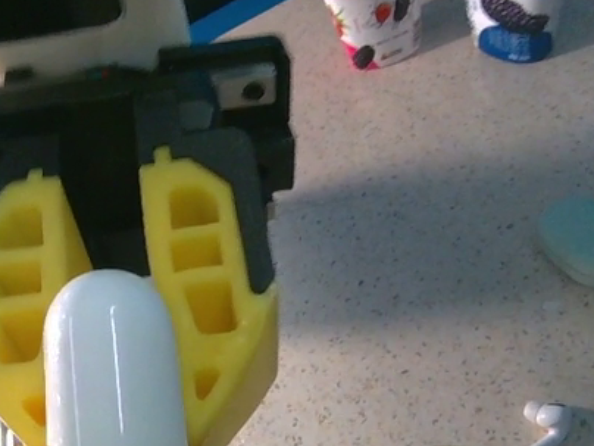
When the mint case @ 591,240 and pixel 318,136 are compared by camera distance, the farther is pixel 318,136.
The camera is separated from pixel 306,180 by 48 cm.
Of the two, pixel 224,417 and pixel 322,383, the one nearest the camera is pixel 224,417.
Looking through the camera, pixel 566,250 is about 36 cm away.
